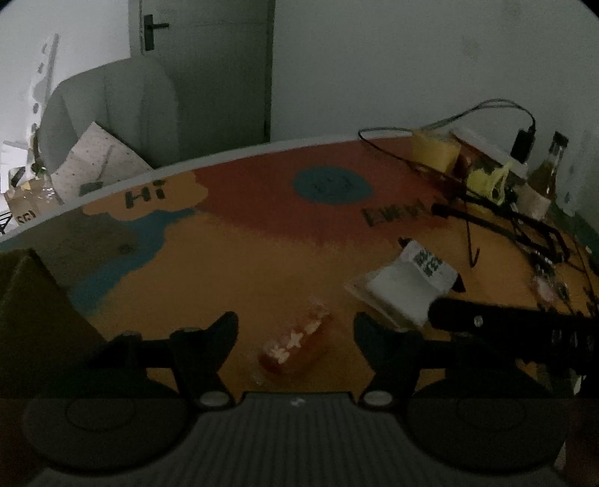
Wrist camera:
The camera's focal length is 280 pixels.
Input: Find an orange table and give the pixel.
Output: <243, 270>
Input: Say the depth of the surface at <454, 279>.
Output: 18.0 centimeters.
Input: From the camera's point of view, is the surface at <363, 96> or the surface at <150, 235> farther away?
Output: The surface at <363, 96>.
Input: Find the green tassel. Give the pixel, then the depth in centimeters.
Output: Green tassel not visible.
